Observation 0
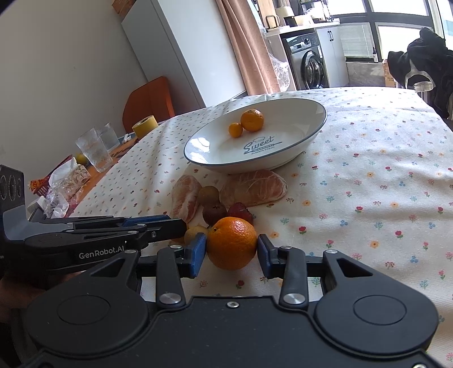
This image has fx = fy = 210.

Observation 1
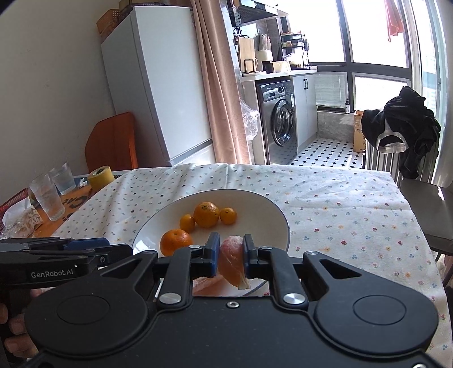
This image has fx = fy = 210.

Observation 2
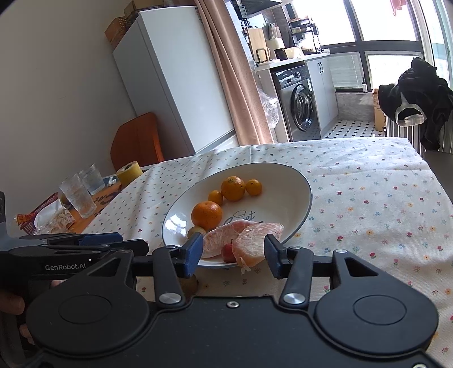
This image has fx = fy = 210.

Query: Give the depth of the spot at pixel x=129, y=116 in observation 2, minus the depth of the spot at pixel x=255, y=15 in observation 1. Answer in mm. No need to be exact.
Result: -299
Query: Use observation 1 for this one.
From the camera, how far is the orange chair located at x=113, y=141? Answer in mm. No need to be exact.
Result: 1067
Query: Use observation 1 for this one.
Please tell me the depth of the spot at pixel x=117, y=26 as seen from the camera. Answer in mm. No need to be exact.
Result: 775
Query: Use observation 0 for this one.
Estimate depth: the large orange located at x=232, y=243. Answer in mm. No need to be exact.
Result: 127
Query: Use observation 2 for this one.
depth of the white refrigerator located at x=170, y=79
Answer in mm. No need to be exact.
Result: 926
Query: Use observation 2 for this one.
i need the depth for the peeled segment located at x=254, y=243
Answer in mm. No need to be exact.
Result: 184
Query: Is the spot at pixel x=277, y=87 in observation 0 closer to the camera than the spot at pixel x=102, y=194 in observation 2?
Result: no
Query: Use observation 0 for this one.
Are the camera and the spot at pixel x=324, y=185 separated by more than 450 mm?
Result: no
